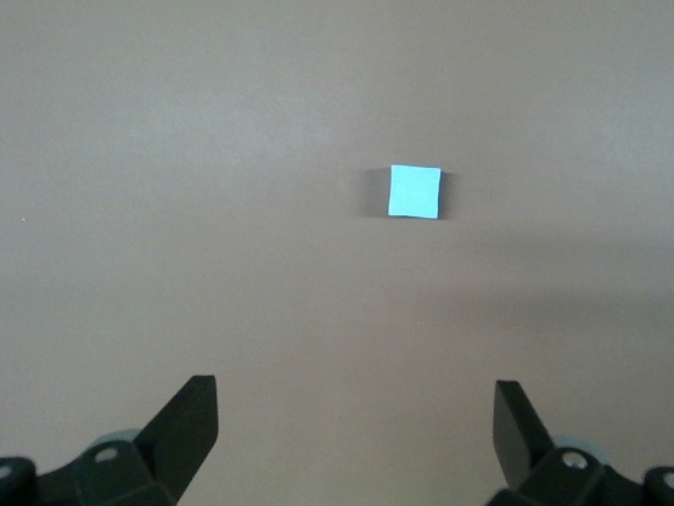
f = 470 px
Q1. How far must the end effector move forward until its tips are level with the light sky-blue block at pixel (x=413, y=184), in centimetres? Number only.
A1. 40.8

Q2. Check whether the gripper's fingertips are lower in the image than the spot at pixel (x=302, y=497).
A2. no

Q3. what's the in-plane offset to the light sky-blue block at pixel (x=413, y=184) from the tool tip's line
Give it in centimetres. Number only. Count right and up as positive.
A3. [+4.2, +8.0]

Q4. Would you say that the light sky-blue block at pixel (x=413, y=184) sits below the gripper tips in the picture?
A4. no

